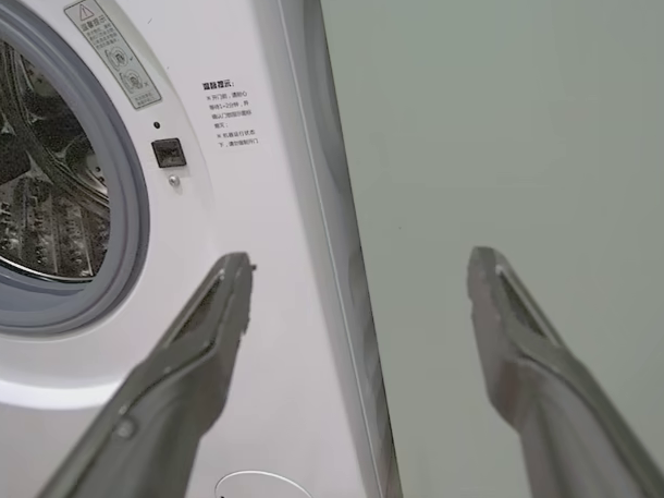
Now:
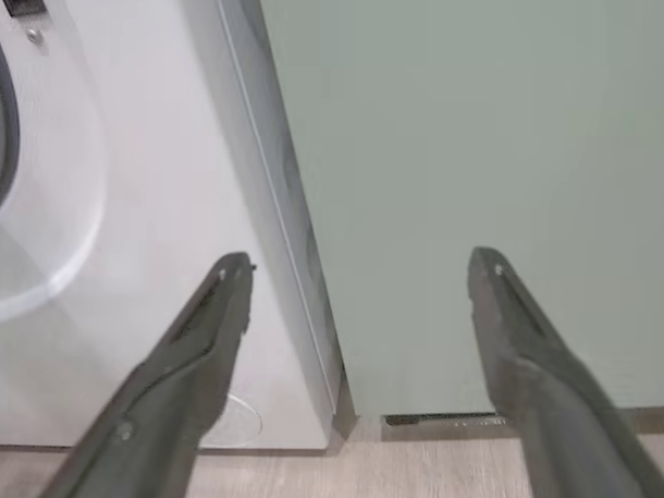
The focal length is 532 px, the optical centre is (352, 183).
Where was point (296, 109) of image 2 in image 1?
[369, 239]
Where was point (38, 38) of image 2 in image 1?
[176, 182]
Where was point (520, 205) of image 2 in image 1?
[550, 319]
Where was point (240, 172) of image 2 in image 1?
[320, 286]
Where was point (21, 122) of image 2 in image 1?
[149, 241]
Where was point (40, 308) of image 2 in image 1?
hidden
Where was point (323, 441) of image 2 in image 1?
out of view
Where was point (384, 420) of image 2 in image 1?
out of view
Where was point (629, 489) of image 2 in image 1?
on the gripper
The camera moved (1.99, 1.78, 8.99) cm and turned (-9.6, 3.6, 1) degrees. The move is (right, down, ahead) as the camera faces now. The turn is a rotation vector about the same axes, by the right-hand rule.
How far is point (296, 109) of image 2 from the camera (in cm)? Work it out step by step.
Same point in image 1: (369, 239)
Lens distortion: small
Without the rotation = (369, 239) rotated by (9.6, -3.6, -1) degrees = (336, 150)
Shift in y = 150 - 109 = 41 px
Pixels from centre = 150 - 183 = -33 px
Depth = (focal length * move down - pixels from centre * move ahead) / shift = (532 * 1.78 - (-33) * 8.99) / 41 = (946.96 - (-296.67)) / 41 = 1243.63 / 41 = 30.3 cm
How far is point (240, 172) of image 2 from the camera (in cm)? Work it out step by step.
Same point in image 1: (320, 286)
Lens distortion: small
Without the rotation = (320, 286) rotated by (9.6, -3.6, -1) degrees = (288, 197)
Shift in x = 288 - 240 = 48 px
Pixels from centre = 288 - 352 = -64 px
Depth = (focal length * move right - pixels from centre * move ahead) / shift = (532 * 1.99 - (-64) * 8.99) / 48 = (1058.68 - (-575.36)) / 48 = 1634.04 / 48 = 34.0 cm
